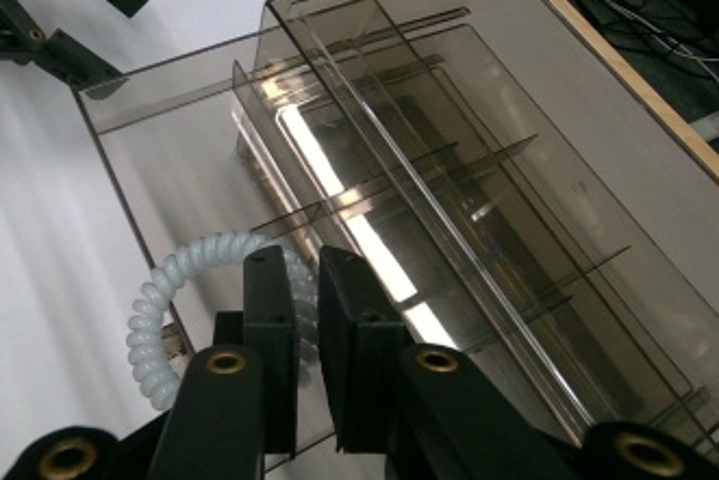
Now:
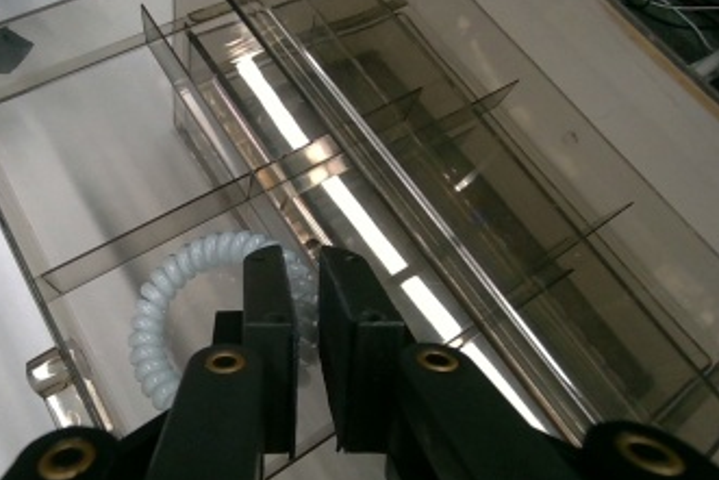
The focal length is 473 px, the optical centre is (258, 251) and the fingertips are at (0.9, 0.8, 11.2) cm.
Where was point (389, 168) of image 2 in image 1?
[427, 199]
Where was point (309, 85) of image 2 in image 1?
[362, 124]
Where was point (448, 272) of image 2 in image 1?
[473, 290]
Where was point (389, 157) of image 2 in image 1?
[427, 190]
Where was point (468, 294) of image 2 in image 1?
[488, 308]
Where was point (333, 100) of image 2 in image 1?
[384, 142]
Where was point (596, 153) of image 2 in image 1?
[600, 201]
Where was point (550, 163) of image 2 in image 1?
[560, 206]
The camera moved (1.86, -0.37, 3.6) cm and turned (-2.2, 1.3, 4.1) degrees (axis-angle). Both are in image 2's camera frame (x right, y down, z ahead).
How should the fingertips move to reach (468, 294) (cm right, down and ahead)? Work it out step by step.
Match in image 1: (488, 308)
Lens distortion: small
With the camera's turn undone = (488, 308) rotated by (2.2, -1.3, -4.1) degrees = (477, 273)
Shift in y = 273 - 294 = -21 px
Pixels from centre = 273 - 251 = 22 px
Depth = (focal length * move down - pixels from centre * move ahead) / shift = (473 * (-0.37) - 22 * 3.6) / (-21) = (-175.01 - 79.2) / (-21) = -254.21 / (-21) = 12.1 cm
Right of the camera = (x - centre x) * depth / focal length = (468 - 258) * 12.1 / 473 = 5.4 cm
Down from the camera = (y - centre y) * depth / focal length = (294 - 251) * 12.1 / 473 = 1.1 cm
From the fingertips = (right, down, depth) - fingertips = (5.4, 1.1, 12.1) - (0.9, 0.8, 11.2) = (4.5, 0.3, 0.9) cm
Between the fingers? maybe
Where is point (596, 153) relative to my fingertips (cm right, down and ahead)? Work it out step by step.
Match in image 1: (600, 201)
Lens distortion: small
With the camera's turn undone = (600, 201) rotated by (2.2, -1.3, -4.1) degrees = (581, 160)
Shift in x = 581 - 596 = -15 px
Pixels from centre = 581 - 258 = 323 px
Depth = (focal length * move right - pixels from centre * move ahead) / shift = (473 * 1.86 - 323 * 3.6) / (-15) = (879.78 - 1162.8) / (-15) = -283.02 / (-15) = 18.9 cm
Right of the camera = (x - centre x) * depth / focal length = (596 - 258) * 18.9 / 473 = 13.5 cm
Down from the camera = (y - centre y) * depth / focal length = (153 - 251) * 18.9 / 473 = -3.9 cm
From the fingertips = (right, down, depth) - fingertips = (13.5, -3.9, 18.9) - (0.9, 0.8, 11.2) = (12.6, -4.7, 7.7) cm
Between the fingers? no
